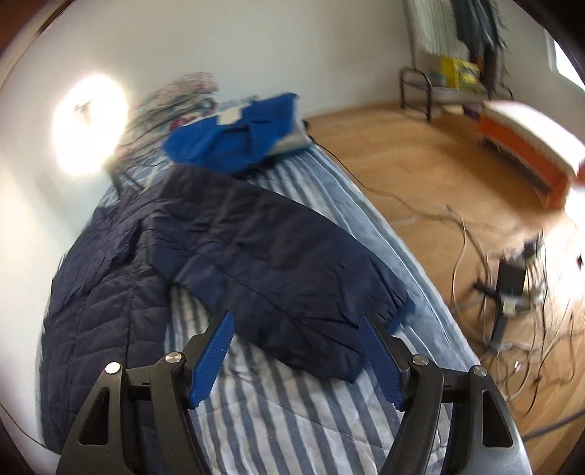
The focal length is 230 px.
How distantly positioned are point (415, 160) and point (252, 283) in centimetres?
104.6

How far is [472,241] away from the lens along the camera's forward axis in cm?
57.0

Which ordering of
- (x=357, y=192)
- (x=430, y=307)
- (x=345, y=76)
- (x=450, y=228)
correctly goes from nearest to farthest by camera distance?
(x=430, y=307), (x=357, y=192), (x=450, y=228), (x=345, y=76)

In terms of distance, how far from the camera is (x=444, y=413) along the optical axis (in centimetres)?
13.1

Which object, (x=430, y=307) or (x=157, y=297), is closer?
(x=430, y=307)

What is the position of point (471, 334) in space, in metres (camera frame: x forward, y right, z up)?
(0.417, 0.460, -0.213)

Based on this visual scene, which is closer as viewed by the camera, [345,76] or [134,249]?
[134,249]

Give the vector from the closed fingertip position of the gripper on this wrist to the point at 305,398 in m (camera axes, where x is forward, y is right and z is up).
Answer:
(0.051, 0.011, -0.101)

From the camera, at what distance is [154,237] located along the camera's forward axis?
0.314 metres

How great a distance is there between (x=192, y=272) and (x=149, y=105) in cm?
110.8

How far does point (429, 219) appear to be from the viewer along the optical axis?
0.677 m

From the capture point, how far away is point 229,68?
1089 mm

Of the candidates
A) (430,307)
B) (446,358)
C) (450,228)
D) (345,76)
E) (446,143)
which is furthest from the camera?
(345,76)

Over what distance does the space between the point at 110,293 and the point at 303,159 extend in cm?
45.8

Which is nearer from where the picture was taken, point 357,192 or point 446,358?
point 446,358

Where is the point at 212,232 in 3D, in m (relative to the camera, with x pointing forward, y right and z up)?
(0.312, -0.117, 0.029)

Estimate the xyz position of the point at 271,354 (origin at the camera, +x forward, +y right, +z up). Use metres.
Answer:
(0.203, -0.021, -0.100)

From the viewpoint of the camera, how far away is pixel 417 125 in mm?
1158

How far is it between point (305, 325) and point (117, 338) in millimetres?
274

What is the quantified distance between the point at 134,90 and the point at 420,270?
1817 mm

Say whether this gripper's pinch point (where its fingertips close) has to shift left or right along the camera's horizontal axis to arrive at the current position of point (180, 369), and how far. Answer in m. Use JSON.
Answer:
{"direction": "left", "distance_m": 0.042}

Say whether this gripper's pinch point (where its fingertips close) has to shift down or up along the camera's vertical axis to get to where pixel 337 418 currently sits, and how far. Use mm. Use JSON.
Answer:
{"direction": "down", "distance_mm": 114}

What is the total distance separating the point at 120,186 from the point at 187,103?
0.657 metres

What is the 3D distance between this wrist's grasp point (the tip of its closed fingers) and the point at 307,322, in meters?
0.080

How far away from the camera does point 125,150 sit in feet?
2.916

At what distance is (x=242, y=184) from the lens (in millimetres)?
329

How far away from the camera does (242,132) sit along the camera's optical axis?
39.6 centimetres
